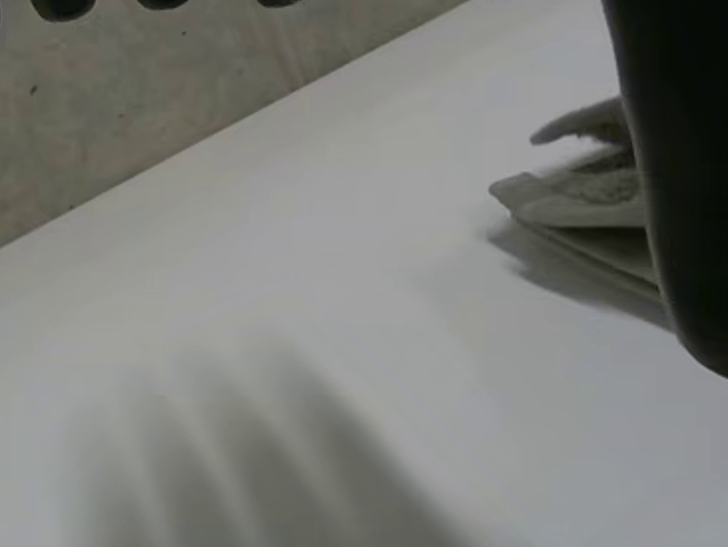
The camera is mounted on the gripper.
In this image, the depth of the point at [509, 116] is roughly 47 cm.
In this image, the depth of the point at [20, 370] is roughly 40 cm.
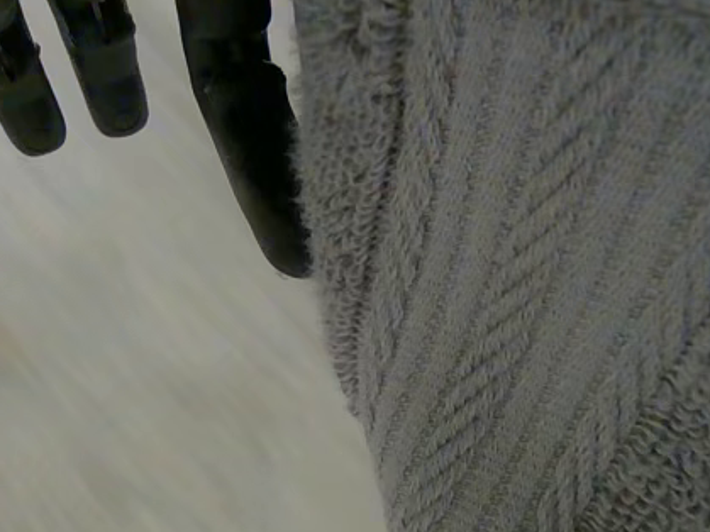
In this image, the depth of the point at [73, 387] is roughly 51 cm.
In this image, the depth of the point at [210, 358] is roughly 54 cm.
